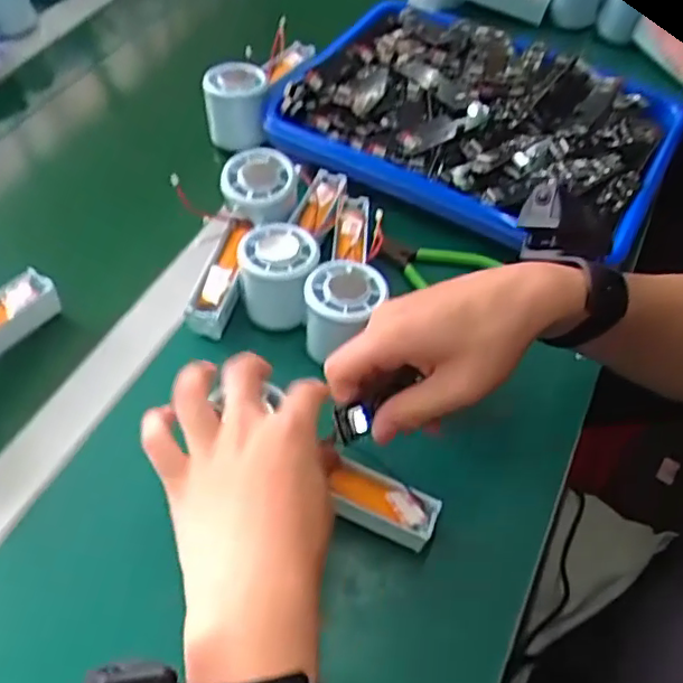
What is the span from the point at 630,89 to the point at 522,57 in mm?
109

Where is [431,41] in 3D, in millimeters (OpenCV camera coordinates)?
(89, -294, 661)

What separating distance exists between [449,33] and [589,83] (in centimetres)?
14.6

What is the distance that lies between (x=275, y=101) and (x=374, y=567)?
411 millimetres

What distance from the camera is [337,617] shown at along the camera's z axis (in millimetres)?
396

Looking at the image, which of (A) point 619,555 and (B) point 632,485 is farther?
(B) point 632,485

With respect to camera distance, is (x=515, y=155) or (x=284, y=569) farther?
(x=515, y=155)

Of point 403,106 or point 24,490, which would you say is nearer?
point 24,490

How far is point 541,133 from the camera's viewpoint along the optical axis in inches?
23.85

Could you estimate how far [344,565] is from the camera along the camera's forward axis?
1.326 ft

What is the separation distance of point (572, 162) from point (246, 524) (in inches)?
16.95

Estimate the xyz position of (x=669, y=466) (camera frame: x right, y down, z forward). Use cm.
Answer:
(63.9, 24.4, 131.0)

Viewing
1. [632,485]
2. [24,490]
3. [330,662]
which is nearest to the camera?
[330,662]

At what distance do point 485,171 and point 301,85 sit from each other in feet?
0.600

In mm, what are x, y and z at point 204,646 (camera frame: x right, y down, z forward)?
(-56, 124, 275)

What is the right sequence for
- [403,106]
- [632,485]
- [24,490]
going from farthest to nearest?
1. [632,485]
2. [403,106]
3. [24,490]

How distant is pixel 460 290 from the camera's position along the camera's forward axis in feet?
1.240

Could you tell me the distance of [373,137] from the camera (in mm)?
602

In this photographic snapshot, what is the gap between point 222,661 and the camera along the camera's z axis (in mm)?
274

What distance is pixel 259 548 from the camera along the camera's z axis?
0.295 metres

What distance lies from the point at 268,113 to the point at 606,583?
1.585ft

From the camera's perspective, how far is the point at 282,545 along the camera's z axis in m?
0.299

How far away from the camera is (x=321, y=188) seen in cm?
56.1
